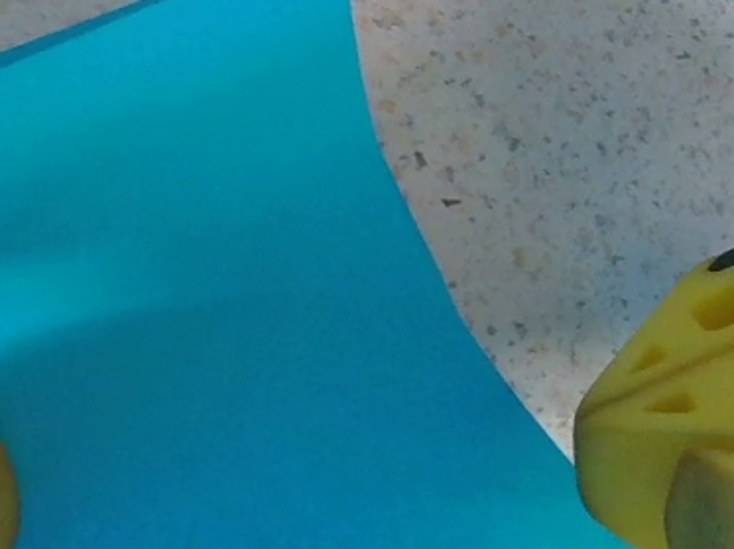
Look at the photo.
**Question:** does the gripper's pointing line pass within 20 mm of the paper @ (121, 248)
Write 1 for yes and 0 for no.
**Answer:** 0

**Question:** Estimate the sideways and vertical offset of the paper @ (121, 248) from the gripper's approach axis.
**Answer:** 0.030 m to the left, 0.020 m up

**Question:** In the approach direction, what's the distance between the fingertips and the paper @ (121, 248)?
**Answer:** approx. 0.023 m

